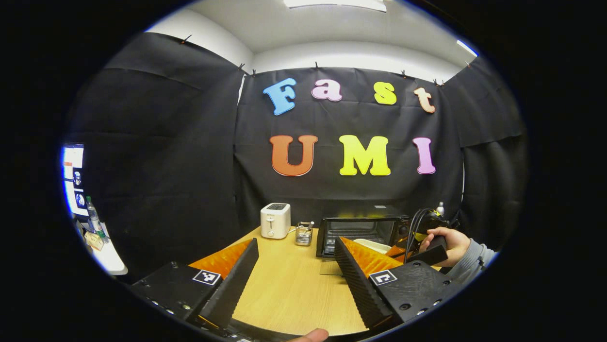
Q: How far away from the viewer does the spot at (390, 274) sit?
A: 61 mm
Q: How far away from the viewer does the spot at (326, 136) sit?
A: 968 mm
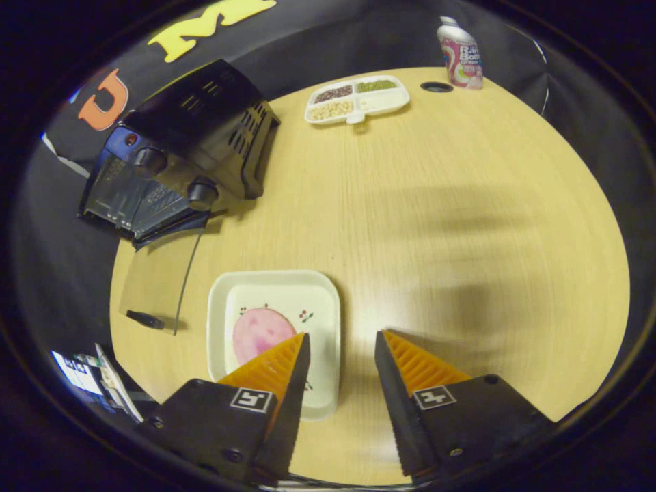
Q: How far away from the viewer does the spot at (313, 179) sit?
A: 236 mm
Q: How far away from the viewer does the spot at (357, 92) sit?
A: 267 mm
